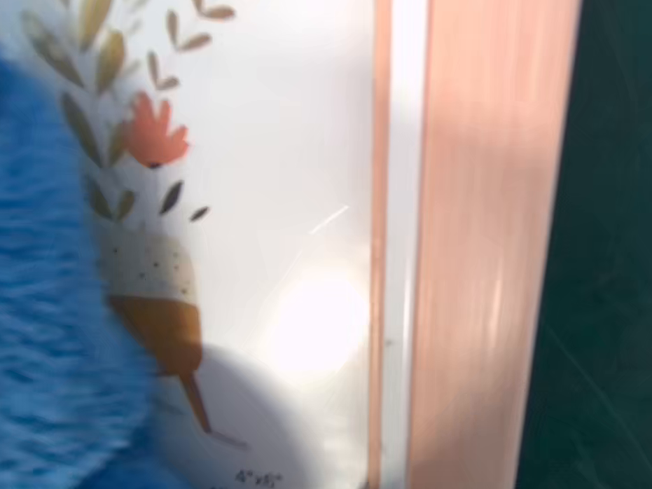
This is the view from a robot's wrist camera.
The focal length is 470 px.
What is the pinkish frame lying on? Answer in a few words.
a dark green surface
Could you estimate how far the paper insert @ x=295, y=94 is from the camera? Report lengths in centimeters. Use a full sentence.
By my estimate, the paper insert @ x=295, y=94 is 7.4 centimeters from the camera.
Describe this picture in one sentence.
A blurry close-up shows a pinkish frame holding a white sheet with a drawing of leaves and a red flower in a vase, with blue fluffy material on the left and dark green on the right.
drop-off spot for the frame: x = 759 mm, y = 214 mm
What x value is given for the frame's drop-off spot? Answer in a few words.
759 mm
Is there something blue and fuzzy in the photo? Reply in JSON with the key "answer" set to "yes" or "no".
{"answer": "yes"}
